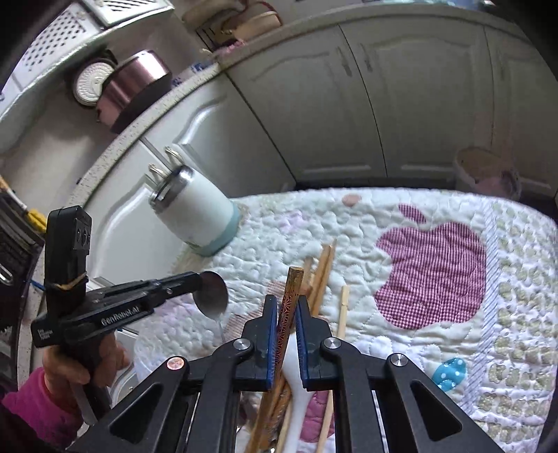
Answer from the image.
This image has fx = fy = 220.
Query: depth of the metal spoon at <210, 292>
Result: 20.5 cm
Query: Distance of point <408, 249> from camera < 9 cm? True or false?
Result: False
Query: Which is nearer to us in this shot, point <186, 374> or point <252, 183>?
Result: Point <186, 374>
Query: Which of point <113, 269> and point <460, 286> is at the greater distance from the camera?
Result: Point <113, 269>
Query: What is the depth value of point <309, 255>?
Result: 24.6 cm
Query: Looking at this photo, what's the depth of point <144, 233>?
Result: 47.8 cm
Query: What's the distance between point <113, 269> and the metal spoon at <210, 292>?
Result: 39.6 cm
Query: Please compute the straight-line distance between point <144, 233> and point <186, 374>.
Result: 53.3 cm
